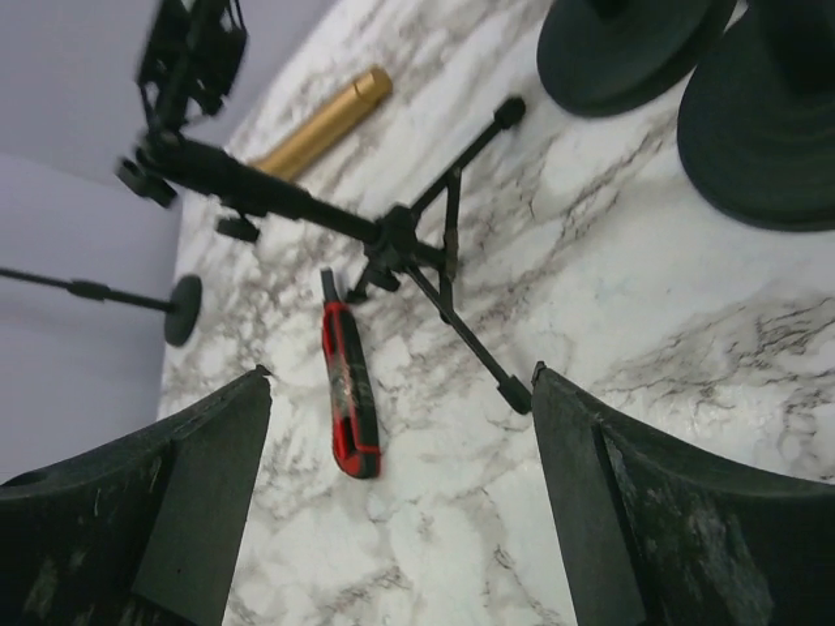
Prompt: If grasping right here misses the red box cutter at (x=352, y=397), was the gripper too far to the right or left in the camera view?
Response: right

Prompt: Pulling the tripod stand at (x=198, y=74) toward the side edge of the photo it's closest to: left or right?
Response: left

